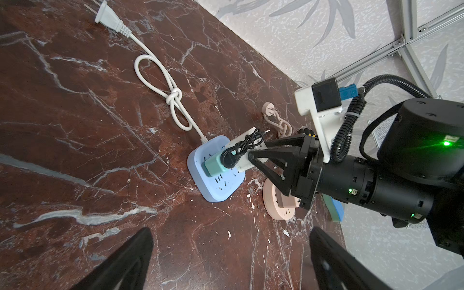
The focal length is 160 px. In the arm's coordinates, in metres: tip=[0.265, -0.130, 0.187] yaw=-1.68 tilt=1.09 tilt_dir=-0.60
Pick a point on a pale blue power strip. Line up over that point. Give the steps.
Pale blue power strip: at (220, 187)
Where the gripper would land: (141, 230)
Gap right in the image ≈ 0.104 m
Gap up in the image ≈ 0.060 m
Image right, in the arm's axes = (cos(yaw), sin(yaw)) = (cos(-1.68), sin(-1.68)) = (-0.109, -0.994)
Image up, in the arm's axes = (-sin(yaw), cos(yaw)) = (0.994, -0.109)
Move = gap right · image right + gap up · image up = 0.104 · (-0.109, -0.994) + 0.060 · (0.994, -0.109) = (0.048, -0.110) m
New position = tip + move = (0.265, -0.130) + (0.048, -0.110) = (0.313, -0.240) m
Length of the move = √(0.048² + (-0.110)²) = 0.120 m
Lined up already (within 0.02 m)? 0.120 ≥ 0.02, so no
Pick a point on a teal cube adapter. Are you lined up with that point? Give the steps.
Teal cube adapter: at (213, 164)
Where the gripper would land: (141, 230)
Gap right in the image ≈ 0.065 m
Gap up in the image ≈ 0.082 m
Image right, in the arm's axes = (cos(yaw), sin(yaw)) = (cos(-1.68), sin(-1.68)) = (-0.109, -0.994)
Image up, in the arm's axes = (-sin(yaw), cos(yaw)) = (0.994, -0.109)
Move = gap right · image right + gap up · image up = 0.065 · (-0.109, -0.994) + 0.082 · (0.994, -0.109) = (0.074, -0.074) m
New position = tip + move = (0.265, -0.130) + (0.074, -0.074) = (0.339, -0.204) m
Length of the move = √(0.074² + (-0.074)²) = 0.105 m
Lined up (within 0.02 m)? 0.105 ≥ 0.02, so no
